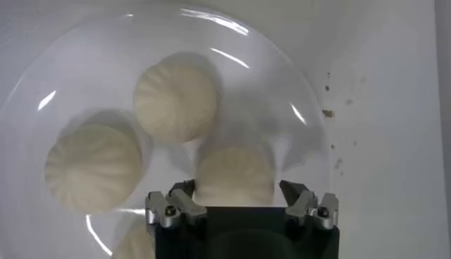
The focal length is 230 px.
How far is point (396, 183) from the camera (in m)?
0.268
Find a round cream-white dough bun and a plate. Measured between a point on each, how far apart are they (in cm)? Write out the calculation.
Round cream-white dough bun: pixel (93, 162), depth ≈ 19.0 cm
Plate: pixel (77, 81), depth ≈ 22.3 cm
Offset in the image plane ≈ 8.1 cm
Depth offset = 22.3 - 19.0 = 3.3 cm
Straight-line distance = √(offset in the image plane² + depth offset²) = √(8.1² + 3.3²) = 8.7 cm
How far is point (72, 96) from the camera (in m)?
0.223
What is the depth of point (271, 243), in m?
0.127
